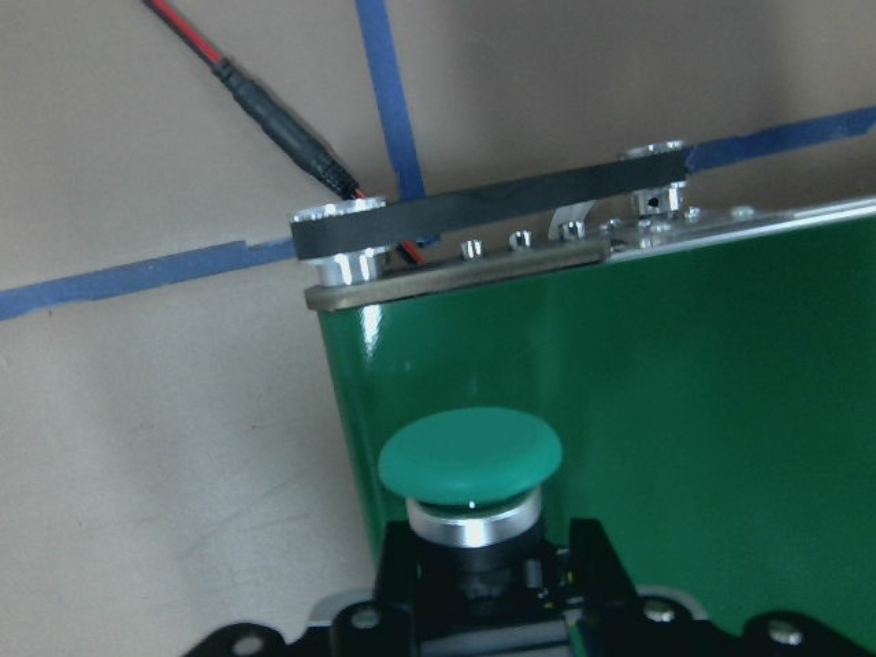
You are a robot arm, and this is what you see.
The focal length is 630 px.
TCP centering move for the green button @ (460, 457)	0.008m to the left; 0.031m up.
